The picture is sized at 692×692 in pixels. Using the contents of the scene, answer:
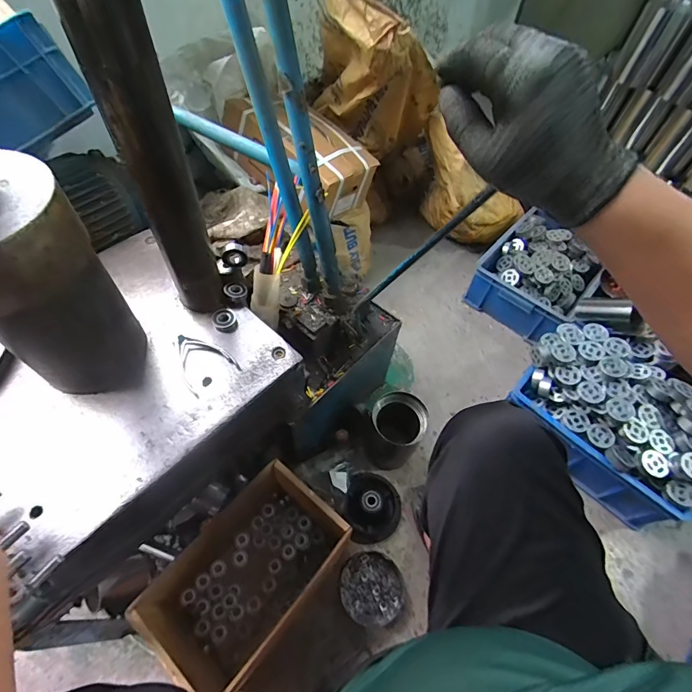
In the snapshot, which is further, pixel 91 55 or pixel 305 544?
pixel 305 544

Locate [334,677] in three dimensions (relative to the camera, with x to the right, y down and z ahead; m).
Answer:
(-0.021, 0.612, 0.726)

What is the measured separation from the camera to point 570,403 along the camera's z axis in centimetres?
90.2

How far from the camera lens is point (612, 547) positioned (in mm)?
877

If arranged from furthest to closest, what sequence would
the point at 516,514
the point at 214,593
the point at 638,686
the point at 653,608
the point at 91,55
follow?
1. the point at 653,608
2. the point at 214,593
3. the point at 516,514
4. the point at 91,55
5. the point at 638,686

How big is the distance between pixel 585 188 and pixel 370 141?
102.5 cm

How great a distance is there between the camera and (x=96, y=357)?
0.473m

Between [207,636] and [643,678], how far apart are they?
0.706 metres

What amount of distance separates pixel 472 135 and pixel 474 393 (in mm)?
874

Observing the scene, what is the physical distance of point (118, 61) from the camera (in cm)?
33.2

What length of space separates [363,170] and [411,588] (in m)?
0.985

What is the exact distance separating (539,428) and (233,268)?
1.549ft

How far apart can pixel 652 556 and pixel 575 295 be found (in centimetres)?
66.7

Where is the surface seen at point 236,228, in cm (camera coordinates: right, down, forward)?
(-21.0, -22.5, 75.7)

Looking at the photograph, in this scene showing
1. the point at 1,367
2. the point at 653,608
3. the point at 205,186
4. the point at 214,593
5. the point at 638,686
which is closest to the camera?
the point at 638,686

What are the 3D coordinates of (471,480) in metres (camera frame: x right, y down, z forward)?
(0.141, 0.151, 0.444)

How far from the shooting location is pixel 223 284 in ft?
1.989

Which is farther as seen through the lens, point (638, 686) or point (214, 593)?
point (214, 593)

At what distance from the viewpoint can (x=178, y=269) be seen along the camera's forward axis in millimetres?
523

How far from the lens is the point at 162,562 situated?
0.773 metres

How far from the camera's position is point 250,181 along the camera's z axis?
1.055 m

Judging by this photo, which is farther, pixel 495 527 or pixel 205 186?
pixel 205 186

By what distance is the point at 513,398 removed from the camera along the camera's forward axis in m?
0.921
